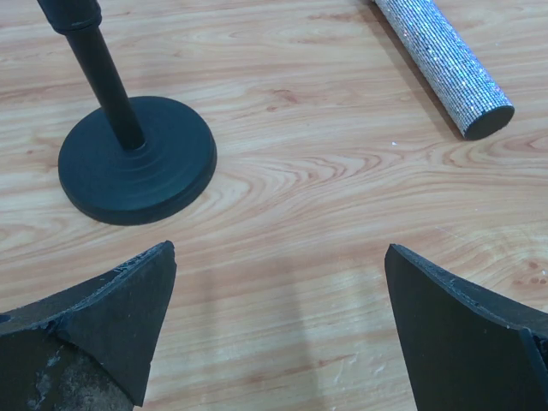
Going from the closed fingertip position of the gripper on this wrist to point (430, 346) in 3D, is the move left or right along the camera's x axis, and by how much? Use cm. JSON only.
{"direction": "right", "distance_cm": 4.2}

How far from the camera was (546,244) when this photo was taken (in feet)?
0.80

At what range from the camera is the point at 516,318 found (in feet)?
0.26

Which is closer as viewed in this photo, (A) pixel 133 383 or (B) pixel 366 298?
(A) pixel 133 383

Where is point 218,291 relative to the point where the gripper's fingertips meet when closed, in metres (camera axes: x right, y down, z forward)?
(-0.036, 0.033, 0.076)

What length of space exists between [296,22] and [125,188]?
0.25m

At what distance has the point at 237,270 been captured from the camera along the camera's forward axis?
232 millimetres

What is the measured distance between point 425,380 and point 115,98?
215mm

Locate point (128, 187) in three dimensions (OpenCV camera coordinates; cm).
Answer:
(-9.6, -1.1, 24.7)

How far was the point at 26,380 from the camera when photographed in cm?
6.4

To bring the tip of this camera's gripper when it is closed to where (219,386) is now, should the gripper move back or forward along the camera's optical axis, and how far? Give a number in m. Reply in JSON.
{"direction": "forward", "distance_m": 0.048}

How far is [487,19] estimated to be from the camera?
1.251 feet

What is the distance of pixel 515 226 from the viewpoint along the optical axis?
249 millimetres

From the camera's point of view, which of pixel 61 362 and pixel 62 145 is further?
pixel 62 145

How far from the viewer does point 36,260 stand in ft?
0.77

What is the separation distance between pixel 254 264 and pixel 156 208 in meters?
0.07

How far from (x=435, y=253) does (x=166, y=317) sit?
0.17m

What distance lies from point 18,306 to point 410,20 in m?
0.36

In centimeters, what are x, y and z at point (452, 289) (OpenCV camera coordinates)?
(4.8, 2.3, 9.8)

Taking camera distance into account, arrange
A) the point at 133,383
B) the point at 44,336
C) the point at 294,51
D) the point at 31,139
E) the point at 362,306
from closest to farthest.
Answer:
the point at 44,336
the point at 133,383
the point at 362,306
the point at 31,139
the point at 294,51

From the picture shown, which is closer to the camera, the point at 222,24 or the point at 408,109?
the point at 408,109

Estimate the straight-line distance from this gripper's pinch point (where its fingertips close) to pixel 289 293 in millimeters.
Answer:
83

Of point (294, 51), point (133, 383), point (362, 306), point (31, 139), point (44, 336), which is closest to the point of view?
point (44, 336)

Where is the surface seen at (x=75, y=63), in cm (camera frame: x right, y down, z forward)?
(-17.8, -12.7, 33.6)

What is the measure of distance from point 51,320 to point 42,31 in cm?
38.7

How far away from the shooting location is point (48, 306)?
8.4cm

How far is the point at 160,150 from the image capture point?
0.26 metres
